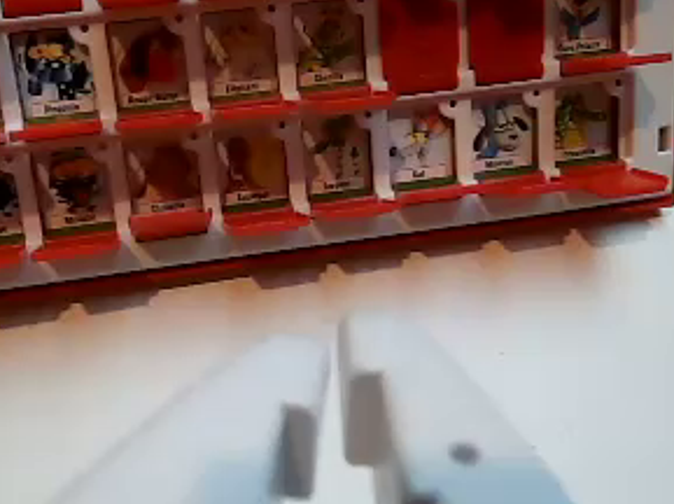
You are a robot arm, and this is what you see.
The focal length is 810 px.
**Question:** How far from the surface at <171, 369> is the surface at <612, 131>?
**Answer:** Approximately 0.184 metres

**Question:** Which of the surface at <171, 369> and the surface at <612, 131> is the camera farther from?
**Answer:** The surface at <612, 131>

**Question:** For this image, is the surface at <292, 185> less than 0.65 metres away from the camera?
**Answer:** Yes

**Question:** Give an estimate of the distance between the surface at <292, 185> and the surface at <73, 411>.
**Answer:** Approximately 0.108 metres

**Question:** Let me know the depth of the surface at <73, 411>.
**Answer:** Approximately 0.259 metres

